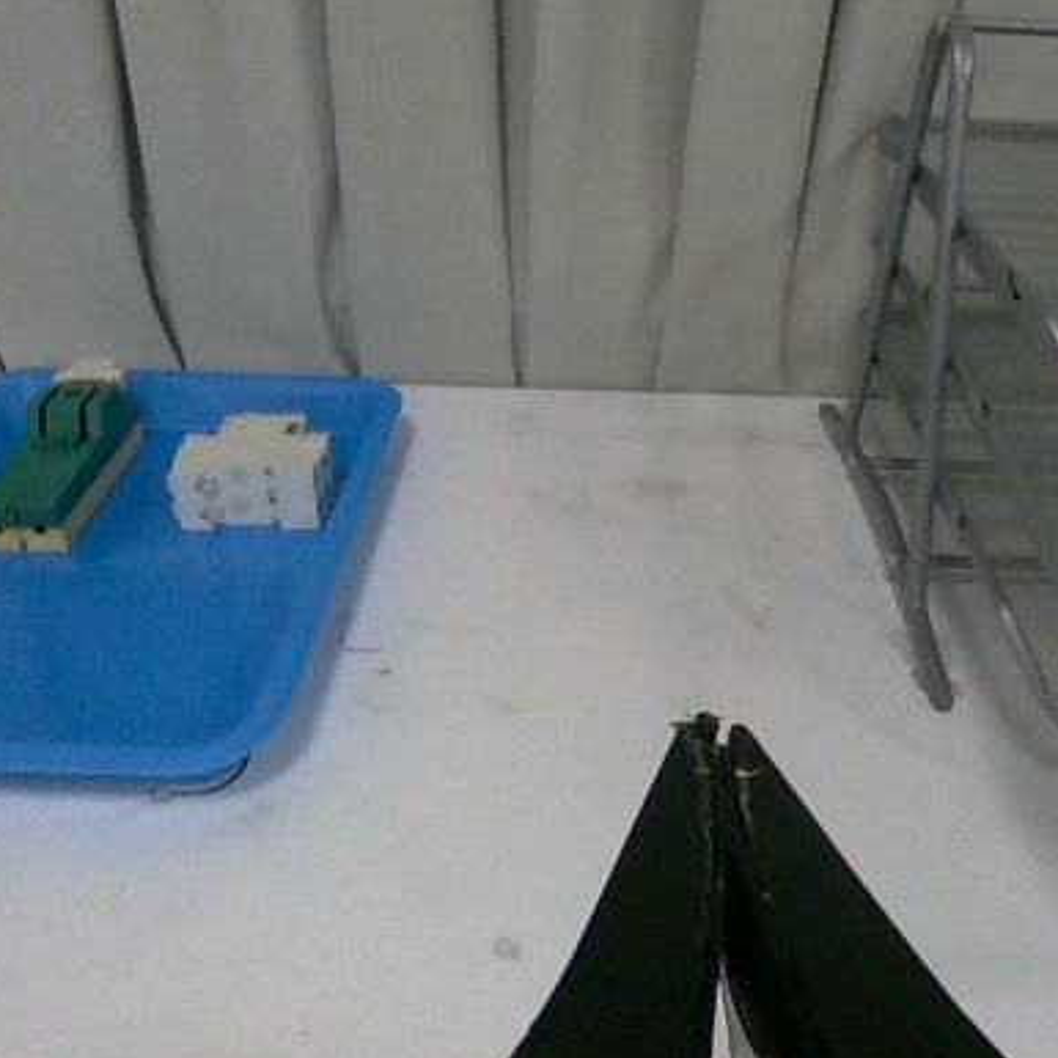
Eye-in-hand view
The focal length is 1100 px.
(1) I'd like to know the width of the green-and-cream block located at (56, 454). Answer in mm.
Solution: 55 millimetres, roughly.
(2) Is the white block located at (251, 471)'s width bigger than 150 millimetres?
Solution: no
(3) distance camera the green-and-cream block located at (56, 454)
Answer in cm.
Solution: I'd estimate 60.2 centimetres.
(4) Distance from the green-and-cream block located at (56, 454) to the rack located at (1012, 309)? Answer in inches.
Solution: Just about 19.5 inches.
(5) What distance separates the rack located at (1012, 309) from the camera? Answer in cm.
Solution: Around 42.9 centimetres.
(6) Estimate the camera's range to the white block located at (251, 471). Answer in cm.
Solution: It's roughly 58.4 centimetres from the lens.
